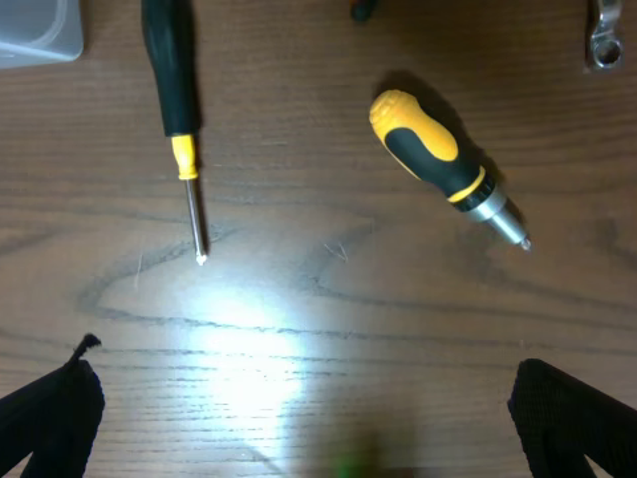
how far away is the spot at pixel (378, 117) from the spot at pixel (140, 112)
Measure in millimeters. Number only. 133
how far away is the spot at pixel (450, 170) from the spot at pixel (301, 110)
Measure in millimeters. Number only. 86
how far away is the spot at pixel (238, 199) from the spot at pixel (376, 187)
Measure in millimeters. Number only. 80
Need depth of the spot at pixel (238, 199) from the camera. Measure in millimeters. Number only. 249
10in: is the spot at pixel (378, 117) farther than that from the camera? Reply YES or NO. NO
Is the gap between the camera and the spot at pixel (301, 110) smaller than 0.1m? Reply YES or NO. NO
